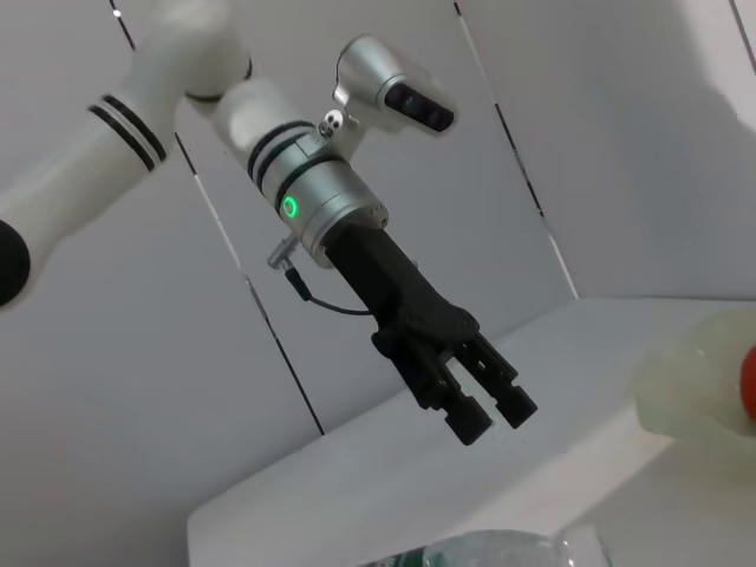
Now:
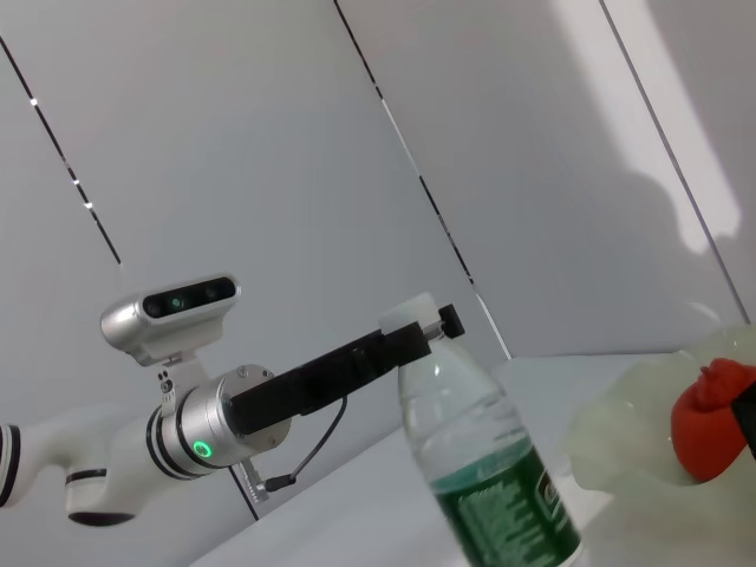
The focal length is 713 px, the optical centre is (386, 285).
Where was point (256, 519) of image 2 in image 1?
[322, 432]
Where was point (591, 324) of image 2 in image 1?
[664, 267]
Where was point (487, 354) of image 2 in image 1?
[553, 292]
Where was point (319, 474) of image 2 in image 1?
[382, 397]
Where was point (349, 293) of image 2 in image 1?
[419, 224]
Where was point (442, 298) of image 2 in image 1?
[512, 233]
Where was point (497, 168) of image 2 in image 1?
[580, 102]
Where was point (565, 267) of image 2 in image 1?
[642, 208]
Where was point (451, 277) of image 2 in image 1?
[523, 212]
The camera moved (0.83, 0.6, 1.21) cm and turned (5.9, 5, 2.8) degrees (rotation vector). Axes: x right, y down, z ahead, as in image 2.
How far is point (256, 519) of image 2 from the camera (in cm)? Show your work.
Same point in image 1: (322, 432)
Lens distortion: small
Corrected for the turn = (322, 432) rotated by (-5.9, -5, -2.8) degrees = (265, 517)
Disparity in x = 265 - 256 = 9 px, too small to triangulate
Depth by eye ≈ 88.4 cm
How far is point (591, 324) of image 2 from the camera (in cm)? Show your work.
Same point in image 1: (664, 267)
Lens distortion: small
Corrected for the turn = (664, 267) rotated by (-5.9, -5, -2.8) degrees = (596, 328)
Disparity in x = 596 - 591 = 5 px, too small to triangulate
Depth by eye ≈ 83.4 cm
